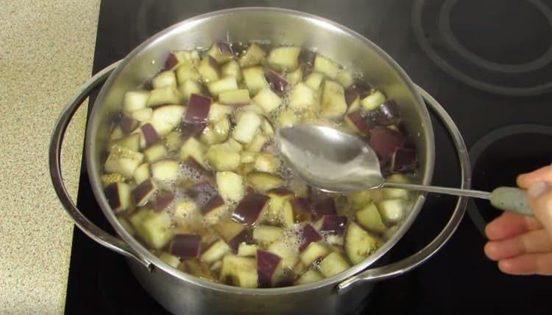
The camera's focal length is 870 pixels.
Find the distance between the pot handle at (59,178) and the camera. Roughly is fine. Reply in plain English.
The pot handle at (59,178) lies at roughly 612 mm from the camera.
Let me know the depth of the pot rim. Roughly is fine. Reply in plain English.
By my estimate, the pot rim is 566 mm from the camera.
Give me the range from the camera to the spoon handle at (495,196). Roughly is fine. Reply in plain English.
The spoon handle at (495,196) is at a depth of 593 mm.
Compare the cubed eggplant at (358,243) with the point at (515,19): which one is closer to the camera? Reply in plain English.
From the camera's viewpoint, the closer of the cubed eggplant at (358,243) and the point at (515,19) is the cubed eggplant at (358,243).
